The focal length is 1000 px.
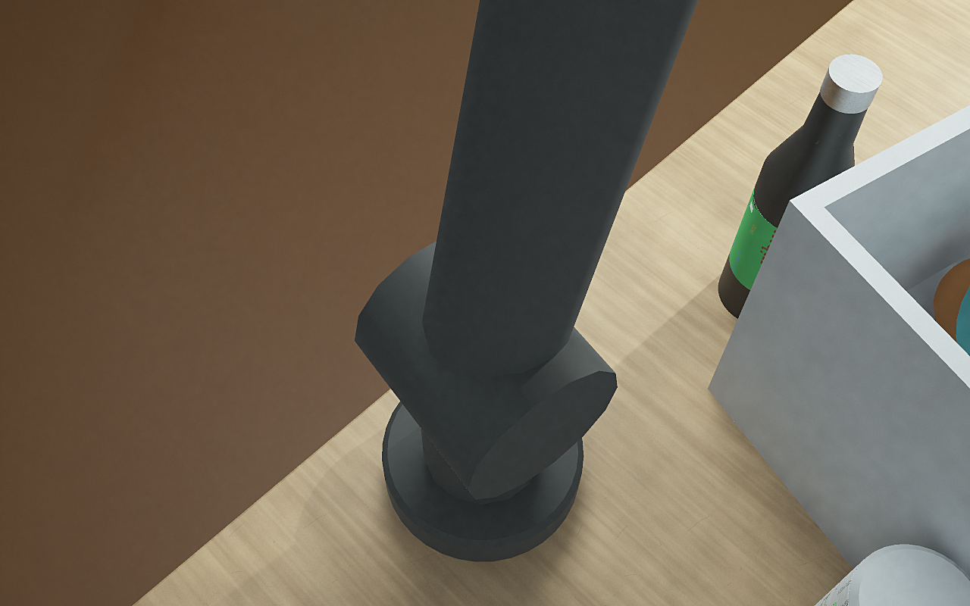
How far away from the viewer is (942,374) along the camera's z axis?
48.7 cm

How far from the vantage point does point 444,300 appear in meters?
0.478

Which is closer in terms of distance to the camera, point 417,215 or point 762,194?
point 762,194

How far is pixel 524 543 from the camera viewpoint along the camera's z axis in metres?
0.633

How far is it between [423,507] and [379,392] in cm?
102.6

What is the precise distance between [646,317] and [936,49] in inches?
15.88

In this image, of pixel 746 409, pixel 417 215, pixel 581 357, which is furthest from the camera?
pixel 417 215

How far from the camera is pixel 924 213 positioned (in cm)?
63.5

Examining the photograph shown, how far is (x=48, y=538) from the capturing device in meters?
1.515

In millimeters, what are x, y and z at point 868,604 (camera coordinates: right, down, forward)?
(203, 159, 529)

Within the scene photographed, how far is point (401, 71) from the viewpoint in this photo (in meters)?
2.036

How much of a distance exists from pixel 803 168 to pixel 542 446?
9.49 inches

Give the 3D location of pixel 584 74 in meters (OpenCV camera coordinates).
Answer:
(0.035, -0.080, 0.351)

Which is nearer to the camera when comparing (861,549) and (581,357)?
(581,357)

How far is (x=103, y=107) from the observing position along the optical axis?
1.977 metres

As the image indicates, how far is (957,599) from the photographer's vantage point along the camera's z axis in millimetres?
531

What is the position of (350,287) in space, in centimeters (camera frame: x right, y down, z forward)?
(-23.7, -2.7, 175.8)

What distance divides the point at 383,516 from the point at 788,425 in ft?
0.890

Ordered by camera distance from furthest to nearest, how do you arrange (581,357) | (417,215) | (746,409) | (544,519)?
(417,215)
(746,409)
(544,519)
(581,357)

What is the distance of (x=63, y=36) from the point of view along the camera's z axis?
207.9cm

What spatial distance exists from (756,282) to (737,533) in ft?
0.581

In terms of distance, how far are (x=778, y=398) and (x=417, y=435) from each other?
23.4 cm
